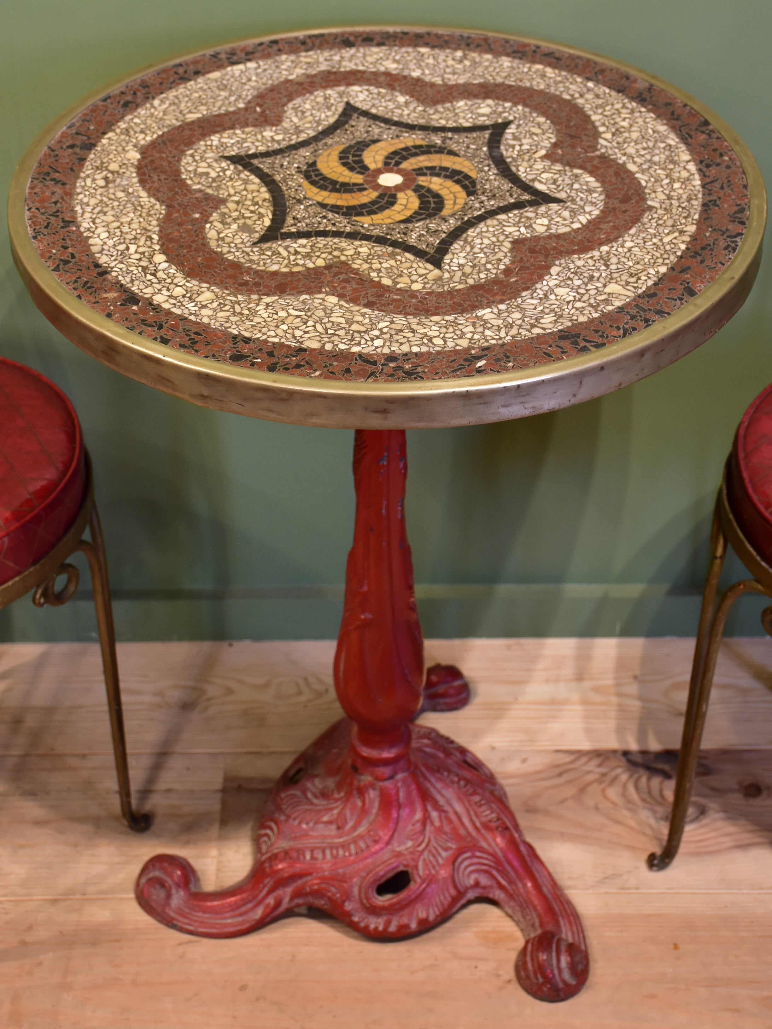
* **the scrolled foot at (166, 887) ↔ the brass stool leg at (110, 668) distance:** 0.7 feet
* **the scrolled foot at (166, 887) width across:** 0.2 feet
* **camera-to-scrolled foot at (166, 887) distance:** 5.0 feet
